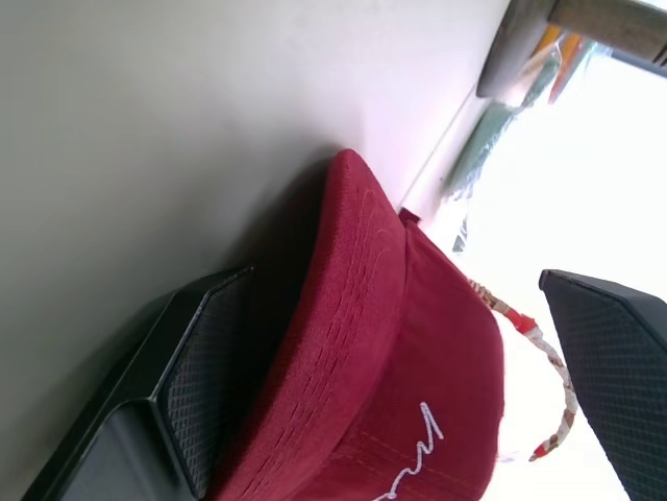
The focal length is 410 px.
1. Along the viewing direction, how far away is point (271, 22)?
2.6 inches
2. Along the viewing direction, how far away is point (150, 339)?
2.5 inches
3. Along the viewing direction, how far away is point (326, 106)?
3.7 inches
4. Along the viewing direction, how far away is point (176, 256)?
3.0 inches
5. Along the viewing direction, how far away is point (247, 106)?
2.8 inches
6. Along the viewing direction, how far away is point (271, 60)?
2.8 inches
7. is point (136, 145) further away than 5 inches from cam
nope
